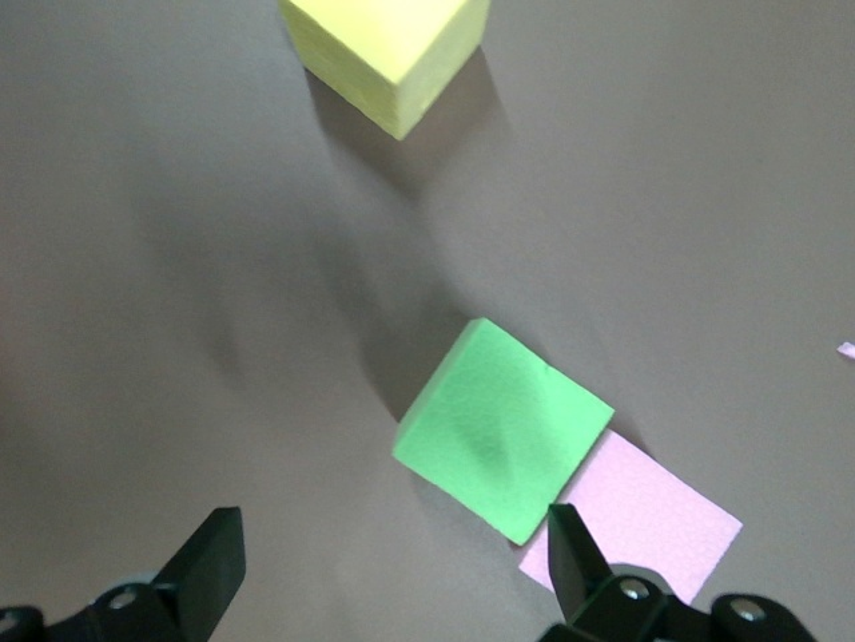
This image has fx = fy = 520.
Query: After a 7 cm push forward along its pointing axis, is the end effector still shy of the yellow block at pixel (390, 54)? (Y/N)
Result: N
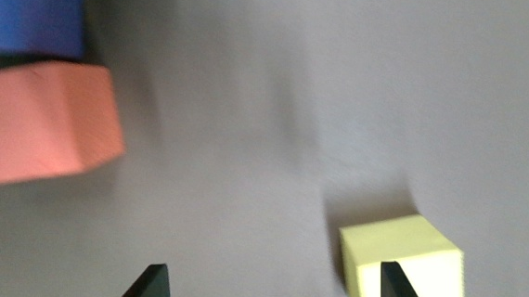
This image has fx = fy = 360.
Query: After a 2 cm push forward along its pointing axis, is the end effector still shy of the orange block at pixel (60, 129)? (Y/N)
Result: Y
